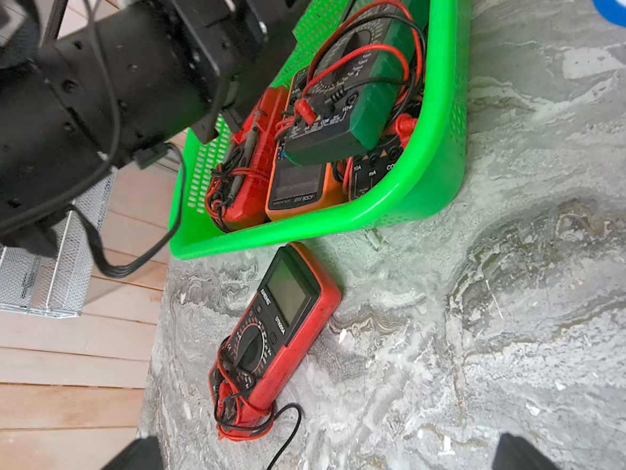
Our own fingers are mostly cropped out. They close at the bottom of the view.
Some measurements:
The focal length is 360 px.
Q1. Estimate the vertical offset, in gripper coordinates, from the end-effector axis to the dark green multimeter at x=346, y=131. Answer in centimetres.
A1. up by 5.2cm

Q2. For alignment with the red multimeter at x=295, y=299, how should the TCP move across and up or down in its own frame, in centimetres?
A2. left by 3.5cm and down by 10.0cm

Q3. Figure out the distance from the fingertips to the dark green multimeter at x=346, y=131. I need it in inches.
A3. 6.8in

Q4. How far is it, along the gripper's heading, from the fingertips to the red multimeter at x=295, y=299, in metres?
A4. 0.223m

